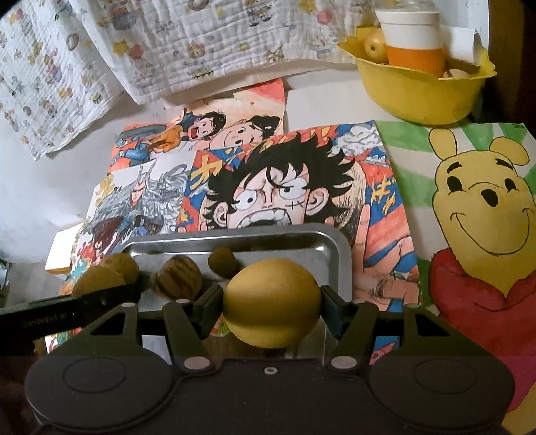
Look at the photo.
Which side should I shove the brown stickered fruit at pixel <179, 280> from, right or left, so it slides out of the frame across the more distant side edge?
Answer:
left
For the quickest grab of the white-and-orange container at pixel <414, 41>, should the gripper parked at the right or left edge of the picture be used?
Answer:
right
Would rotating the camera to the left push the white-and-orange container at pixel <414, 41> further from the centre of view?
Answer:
yes
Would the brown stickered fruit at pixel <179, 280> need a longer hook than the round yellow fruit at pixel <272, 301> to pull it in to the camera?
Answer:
yes
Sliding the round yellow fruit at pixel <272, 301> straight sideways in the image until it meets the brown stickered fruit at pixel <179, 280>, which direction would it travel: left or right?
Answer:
left
